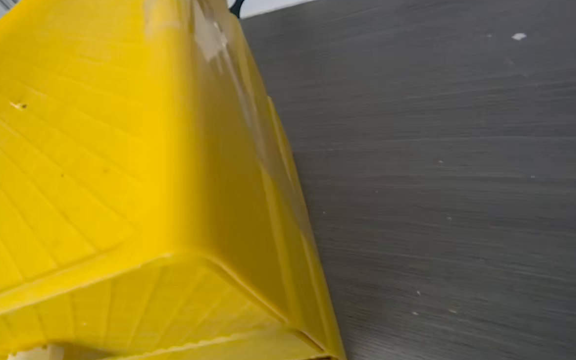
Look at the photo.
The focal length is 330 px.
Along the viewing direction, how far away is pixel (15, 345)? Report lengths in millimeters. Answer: 86mm
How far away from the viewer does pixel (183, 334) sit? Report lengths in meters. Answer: 0.104m
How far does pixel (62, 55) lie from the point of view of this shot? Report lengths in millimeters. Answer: 127mm
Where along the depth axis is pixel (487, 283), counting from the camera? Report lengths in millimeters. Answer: 249mm
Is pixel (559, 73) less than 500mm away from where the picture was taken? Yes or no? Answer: yes
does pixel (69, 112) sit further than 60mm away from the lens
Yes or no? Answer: yes
